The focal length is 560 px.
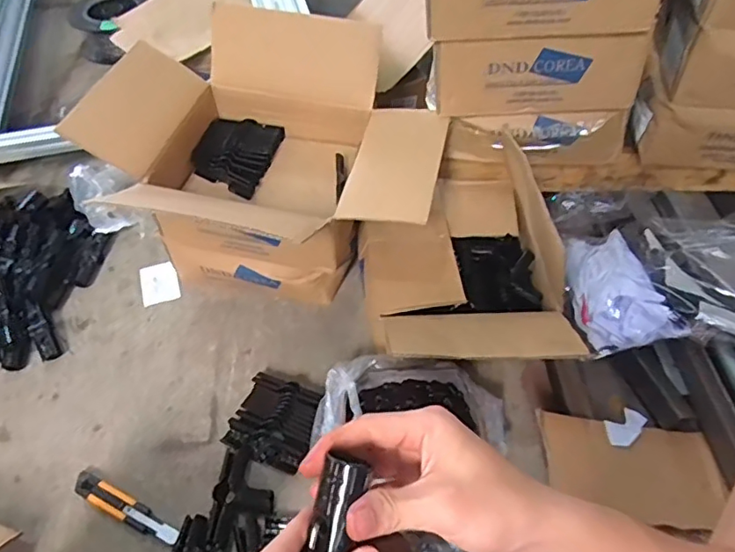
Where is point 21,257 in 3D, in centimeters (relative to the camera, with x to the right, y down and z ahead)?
(-62.3, -3.4, 100.8)

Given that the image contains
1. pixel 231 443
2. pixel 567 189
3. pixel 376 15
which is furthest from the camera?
pixel 376 15

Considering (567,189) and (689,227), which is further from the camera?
(567,189)

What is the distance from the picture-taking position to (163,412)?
897 millimetres

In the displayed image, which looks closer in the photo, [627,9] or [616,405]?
[627,9]

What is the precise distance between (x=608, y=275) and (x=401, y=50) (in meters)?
0.802

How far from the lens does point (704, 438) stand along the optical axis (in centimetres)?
84.4

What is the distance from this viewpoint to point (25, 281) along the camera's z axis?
3.255 feet

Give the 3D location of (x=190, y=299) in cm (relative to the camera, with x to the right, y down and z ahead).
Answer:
(-32.8, 4.3, 103.7)

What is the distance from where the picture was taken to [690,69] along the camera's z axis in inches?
33.12

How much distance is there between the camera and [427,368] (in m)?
0.846

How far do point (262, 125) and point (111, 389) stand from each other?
1.758 ft

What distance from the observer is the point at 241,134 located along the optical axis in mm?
1004

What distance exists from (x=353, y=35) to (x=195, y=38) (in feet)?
2.010

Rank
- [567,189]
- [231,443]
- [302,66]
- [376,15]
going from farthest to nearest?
[376,15], [567,189], [302,66], [231,443]

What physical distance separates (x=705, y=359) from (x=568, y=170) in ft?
1.296

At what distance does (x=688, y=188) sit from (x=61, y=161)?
136.5 centimetres

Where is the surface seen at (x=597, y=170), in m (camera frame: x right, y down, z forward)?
(0.424, -0.194, 1.032)

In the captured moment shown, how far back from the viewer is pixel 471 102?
907 millimetres

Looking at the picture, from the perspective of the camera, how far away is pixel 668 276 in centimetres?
85.9

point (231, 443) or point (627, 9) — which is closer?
point (627, 9)

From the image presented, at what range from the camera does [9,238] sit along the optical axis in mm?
1004

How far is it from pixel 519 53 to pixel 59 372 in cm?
90.0
